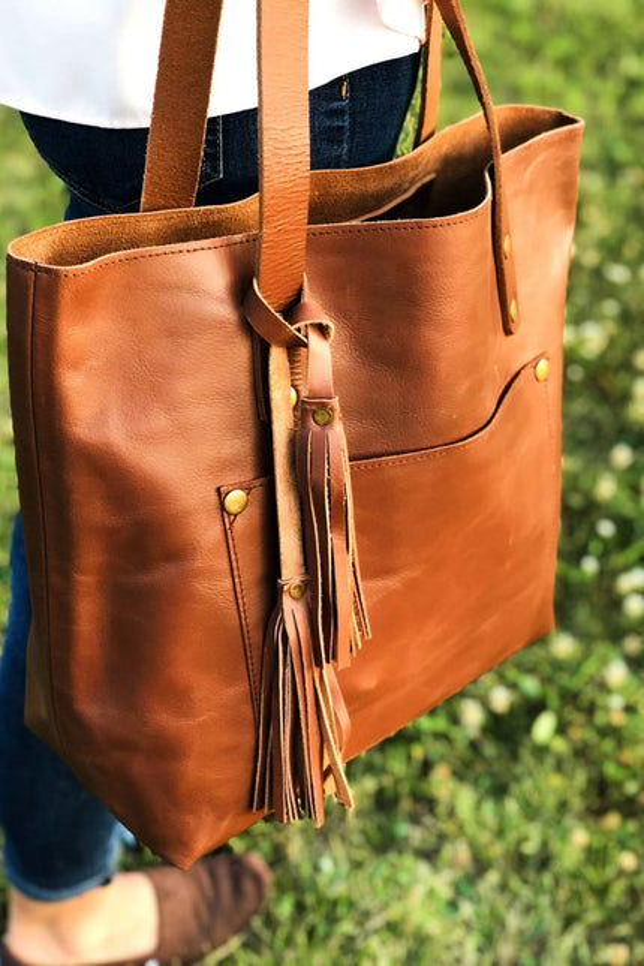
Length of the leather tassel at x=306, y=593?
28.8 centimetres
Let me know the depth of the front pocket at x=430, y=560.
111.4 centimetres
please estimate depth for the knot on strap at x=270, y=321
96.5 centimetres
